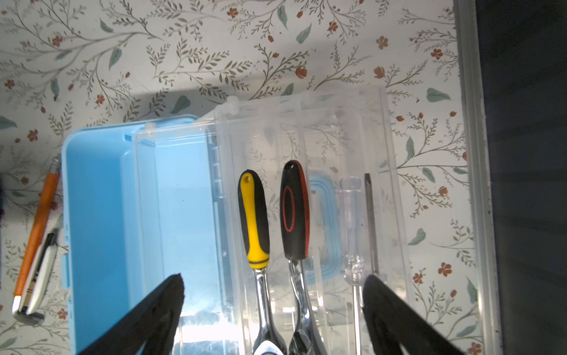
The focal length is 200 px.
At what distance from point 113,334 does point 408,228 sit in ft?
0.987

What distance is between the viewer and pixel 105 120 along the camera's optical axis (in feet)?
0.924

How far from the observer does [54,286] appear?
27.3cm

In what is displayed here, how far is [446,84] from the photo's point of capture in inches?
10.49

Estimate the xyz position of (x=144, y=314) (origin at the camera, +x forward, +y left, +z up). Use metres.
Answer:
(0.069, 0.045, -0.046)

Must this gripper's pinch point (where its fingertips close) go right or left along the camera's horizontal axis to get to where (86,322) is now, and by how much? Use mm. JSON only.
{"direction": "left", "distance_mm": 191}

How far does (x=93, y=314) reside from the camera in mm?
212

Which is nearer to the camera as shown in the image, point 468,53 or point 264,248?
point 264,248

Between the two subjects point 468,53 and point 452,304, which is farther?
point 468,53

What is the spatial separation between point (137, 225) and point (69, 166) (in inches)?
3.97

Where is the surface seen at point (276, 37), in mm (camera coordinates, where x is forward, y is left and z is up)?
(279, -5, 178)

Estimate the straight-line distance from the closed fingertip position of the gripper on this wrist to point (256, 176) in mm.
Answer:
74

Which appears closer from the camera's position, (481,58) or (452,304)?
(452,304)

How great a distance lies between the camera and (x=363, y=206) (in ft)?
0.478

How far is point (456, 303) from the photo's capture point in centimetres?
25.2

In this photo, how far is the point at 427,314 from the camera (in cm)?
25.3

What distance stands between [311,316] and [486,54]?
1.397 feet

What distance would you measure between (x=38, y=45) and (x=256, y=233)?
42.3cm

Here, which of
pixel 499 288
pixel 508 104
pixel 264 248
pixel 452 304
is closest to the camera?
pixel 264 248

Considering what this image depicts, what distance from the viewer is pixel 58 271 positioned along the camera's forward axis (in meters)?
0.274

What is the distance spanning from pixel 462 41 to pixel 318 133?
23.0 cm

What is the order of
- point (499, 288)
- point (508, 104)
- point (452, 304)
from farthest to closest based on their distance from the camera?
point (499, 288)
point (508, 104)
point (452, 304)

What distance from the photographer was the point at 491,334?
0.823 ft

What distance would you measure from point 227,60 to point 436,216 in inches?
13.51

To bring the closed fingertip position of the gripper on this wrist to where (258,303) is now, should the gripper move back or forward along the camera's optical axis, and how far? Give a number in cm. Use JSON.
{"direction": "forward", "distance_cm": 5.3}

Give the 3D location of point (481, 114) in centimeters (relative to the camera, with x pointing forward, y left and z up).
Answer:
(30.6, -32.2, 8.5)

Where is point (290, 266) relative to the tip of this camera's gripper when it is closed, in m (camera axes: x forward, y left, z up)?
(0.049, -0.014, -0.012)
